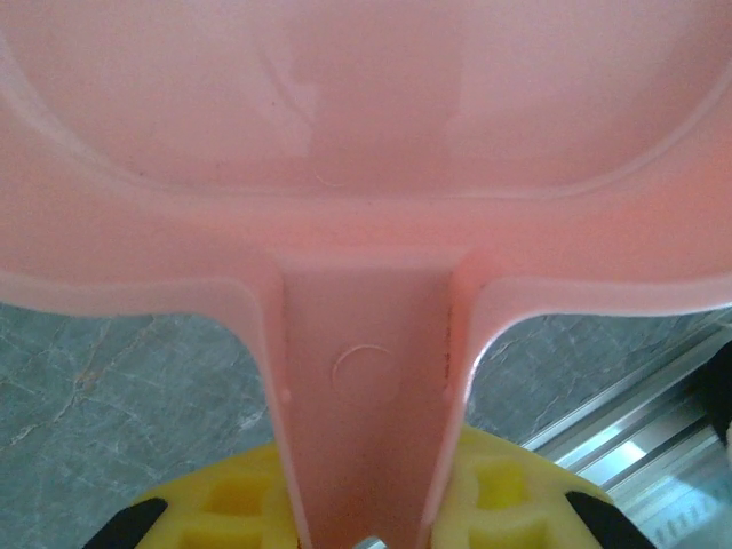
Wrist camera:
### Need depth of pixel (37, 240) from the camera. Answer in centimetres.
about 5.8 centimetres

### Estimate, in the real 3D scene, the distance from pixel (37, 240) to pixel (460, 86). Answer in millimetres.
about 64 millimetres

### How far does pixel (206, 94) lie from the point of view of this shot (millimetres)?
about 70 millimetres

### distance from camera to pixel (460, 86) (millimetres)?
about 69 millimetres

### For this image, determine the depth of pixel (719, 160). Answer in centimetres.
about 6.6 centimetres

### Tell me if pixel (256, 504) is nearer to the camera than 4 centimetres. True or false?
false

